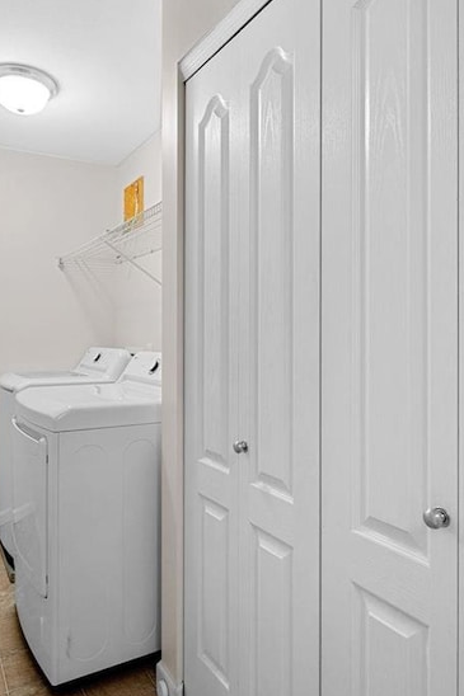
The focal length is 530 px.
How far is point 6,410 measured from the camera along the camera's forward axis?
297 cm

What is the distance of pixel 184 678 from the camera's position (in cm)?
180

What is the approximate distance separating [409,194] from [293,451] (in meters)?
0.63

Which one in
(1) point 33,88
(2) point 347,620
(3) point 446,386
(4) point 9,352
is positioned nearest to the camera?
(3) point 446,386

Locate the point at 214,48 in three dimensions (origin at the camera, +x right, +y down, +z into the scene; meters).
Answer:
(-0.06, -0.90, 1.55)

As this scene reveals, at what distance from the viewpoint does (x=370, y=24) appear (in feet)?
3.41

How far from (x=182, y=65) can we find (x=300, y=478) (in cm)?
134

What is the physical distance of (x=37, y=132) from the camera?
316 cm

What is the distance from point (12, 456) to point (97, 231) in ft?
6.42

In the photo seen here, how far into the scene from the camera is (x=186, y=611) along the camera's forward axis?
179cm

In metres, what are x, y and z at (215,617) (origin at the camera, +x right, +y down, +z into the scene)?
(-0.06, 0.79, 1.62)

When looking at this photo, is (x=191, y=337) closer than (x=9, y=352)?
Yes

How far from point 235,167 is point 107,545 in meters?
1.34

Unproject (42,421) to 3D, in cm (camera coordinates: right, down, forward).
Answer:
(-67, 25, 181)

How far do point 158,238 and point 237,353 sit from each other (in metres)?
1.74

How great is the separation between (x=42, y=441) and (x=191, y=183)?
101cm

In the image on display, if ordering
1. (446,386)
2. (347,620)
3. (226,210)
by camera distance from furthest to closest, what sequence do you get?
(226,210) → (347,620) → (446,386)

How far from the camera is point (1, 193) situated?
11.0 ft

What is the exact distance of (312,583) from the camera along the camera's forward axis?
4.06ft

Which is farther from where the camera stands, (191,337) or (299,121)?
(191,337)

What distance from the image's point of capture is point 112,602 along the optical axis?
1893 millimetres

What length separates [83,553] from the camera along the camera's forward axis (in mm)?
1821

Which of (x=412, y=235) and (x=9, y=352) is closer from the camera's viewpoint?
(x=412, y=235)
